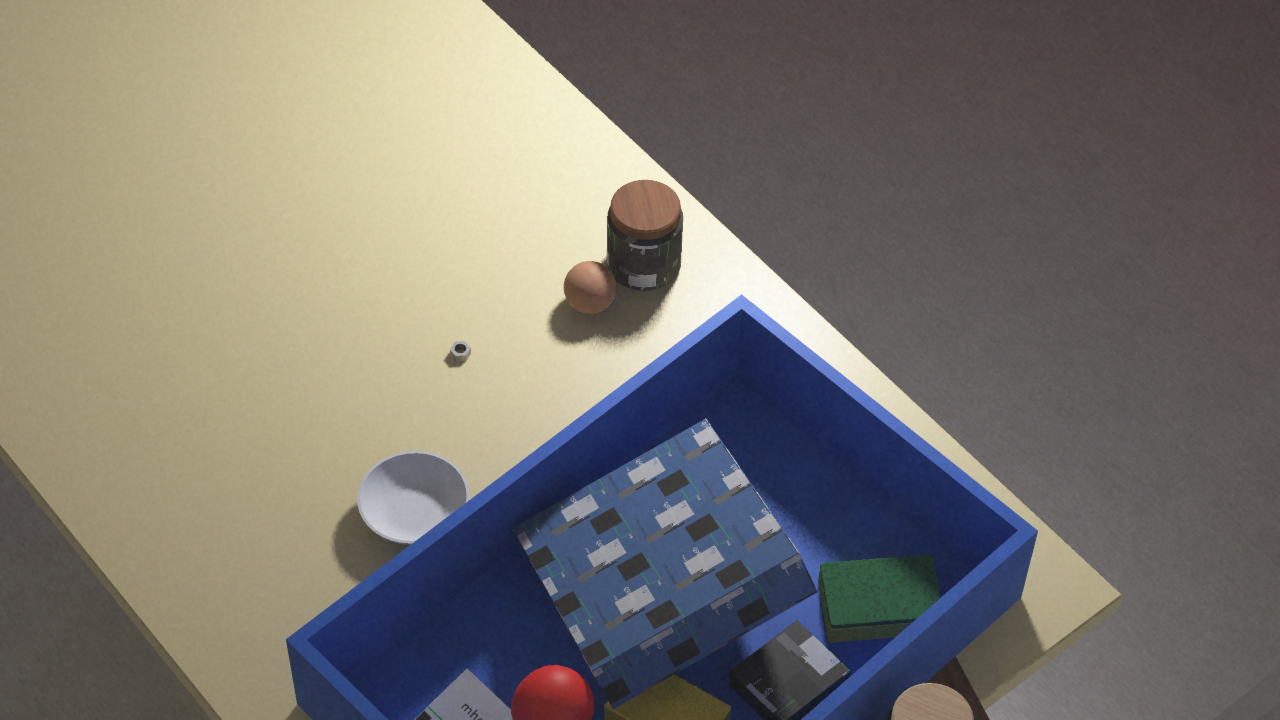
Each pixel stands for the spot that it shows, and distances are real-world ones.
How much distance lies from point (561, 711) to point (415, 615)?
23.9 centimetres

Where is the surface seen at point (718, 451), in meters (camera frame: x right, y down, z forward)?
(0.077, 0.089, 2.512)

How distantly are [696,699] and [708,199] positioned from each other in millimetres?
1635

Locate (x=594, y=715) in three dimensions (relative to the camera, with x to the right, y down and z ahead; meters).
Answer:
(-0.044, 0.341, 2.471)

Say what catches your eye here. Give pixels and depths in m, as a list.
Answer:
- box [788,675]: 2.470 m
- ball [589,287]: 2.732 m

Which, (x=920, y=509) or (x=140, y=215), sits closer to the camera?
(x=920, y=509)

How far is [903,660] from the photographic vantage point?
240.8cm

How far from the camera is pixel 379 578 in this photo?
7.950 ft

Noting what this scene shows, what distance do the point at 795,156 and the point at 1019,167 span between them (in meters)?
0.350

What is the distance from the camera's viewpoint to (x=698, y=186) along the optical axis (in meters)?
3.987

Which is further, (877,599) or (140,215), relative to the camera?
(140,215)

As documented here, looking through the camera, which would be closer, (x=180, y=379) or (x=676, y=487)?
(x=676, y=487)

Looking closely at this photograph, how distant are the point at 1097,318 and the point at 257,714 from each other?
5.822 feet

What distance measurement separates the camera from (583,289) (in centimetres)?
273.3

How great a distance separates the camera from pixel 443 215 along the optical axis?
2.855 m

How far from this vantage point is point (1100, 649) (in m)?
3.492

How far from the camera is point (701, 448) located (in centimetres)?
252.3

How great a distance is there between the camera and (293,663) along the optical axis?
240.7 cm
